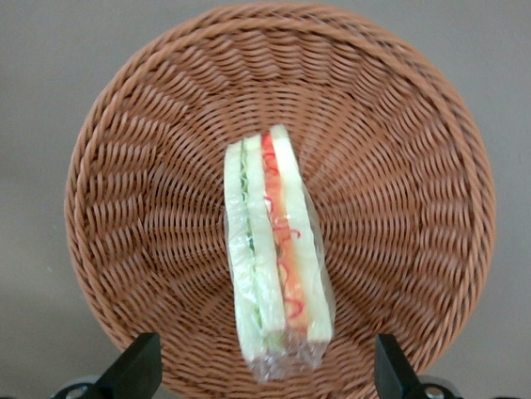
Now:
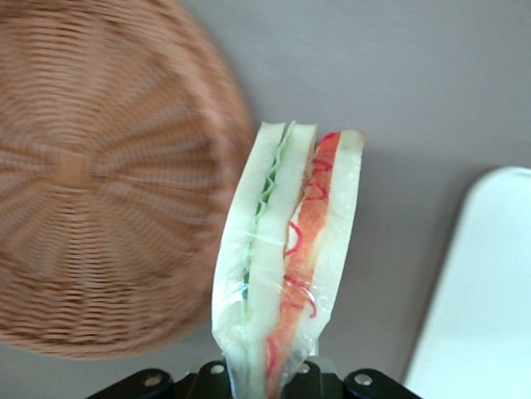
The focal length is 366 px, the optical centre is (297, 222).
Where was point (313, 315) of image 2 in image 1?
moved
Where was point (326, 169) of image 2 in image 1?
moved
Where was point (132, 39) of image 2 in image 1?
[380, 126]
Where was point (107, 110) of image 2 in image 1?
[330, 179]
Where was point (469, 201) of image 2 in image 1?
out of view
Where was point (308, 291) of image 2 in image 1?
moved
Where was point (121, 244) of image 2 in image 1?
hidden
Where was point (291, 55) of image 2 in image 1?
[504, 167]
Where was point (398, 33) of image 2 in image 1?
out of view
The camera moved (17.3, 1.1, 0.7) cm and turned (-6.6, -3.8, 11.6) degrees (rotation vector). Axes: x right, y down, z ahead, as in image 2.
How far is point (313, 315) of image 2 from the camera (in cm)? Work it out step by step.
Match in image 1: it moved, so can't triangulate
Estimated depth ≈ 12.1 cm
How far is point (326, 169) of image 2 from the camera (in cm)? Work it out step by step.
Match in image 1: it moved, so can't triangulate
Estimated depth ≈ 14.8 cm
